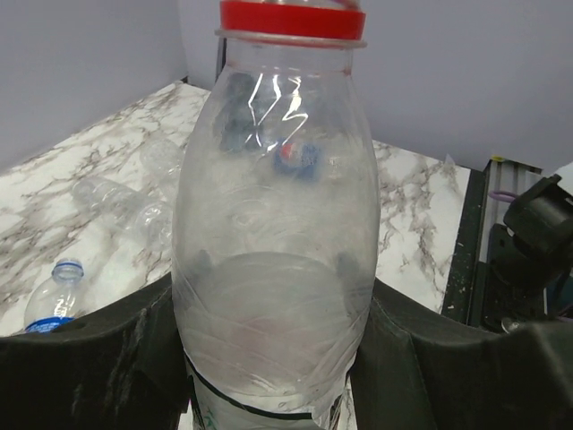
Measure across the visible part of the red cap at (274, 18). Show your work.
Real span ~ 2.9 cm
Opposite edges: (221, 14), (363, 26)
Apparent span = sqrt((363 - 221)**2 + (26 - 14)**2) = 143 px
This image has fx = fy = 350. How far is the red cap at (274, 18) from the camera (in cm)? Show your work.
Depth = focal length * real span / apparent span = 350 * 2.9 / 143 = 7.1 cm
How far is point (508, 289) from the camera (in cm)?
45.9
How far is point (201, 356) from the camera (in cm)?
8.5
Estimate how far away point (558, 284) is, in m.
0.47
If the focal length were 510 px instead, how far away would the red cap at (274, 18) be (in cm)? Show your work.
Depth = focal length * real span / apparent span = 510 * 2.9 / 143 = 10.3 cm
